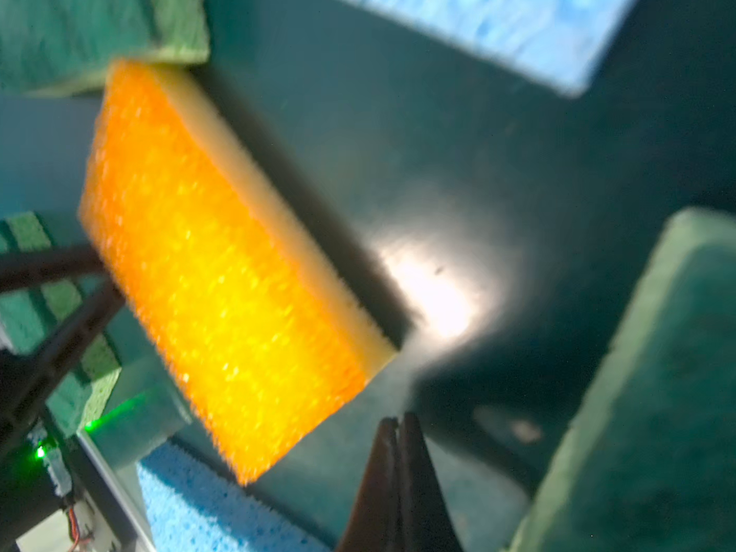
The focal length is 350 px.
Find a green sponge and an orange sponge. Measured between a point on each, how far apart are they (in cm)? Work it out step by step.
Green sponge: pixel (79, 6), depth ≈ 10.6 cm
Orange sponge: pixel (268, 339), depth ≈ 9.2 cm
Gap across the image ≈ 10.9 cm
Depth gap = 10.6 − 9.2 = 1.4 cm
Distance = √(gap across the image² + depth gap²) = √(10.9² + 1.4²) = 11.0 cm
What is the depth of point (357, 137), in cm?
8.9
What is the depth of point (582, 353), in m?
0.072
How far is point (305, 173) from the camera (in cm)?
10.0
